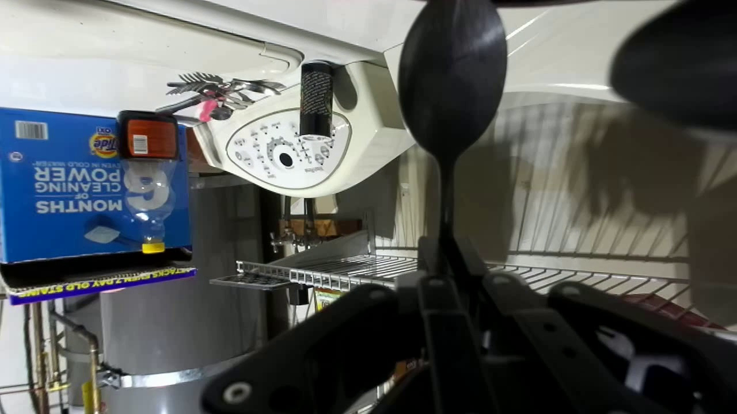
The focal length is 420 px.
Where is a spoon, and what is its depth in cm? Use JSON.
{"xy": [454, 52], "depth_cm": 15.2}
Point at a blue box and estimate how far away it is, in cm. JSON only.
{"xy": [67, 219], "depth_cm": 70.8}
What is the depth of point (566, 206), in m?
0.70
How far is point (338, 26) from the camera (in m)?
0.42
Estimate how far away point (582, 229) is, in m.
0.69
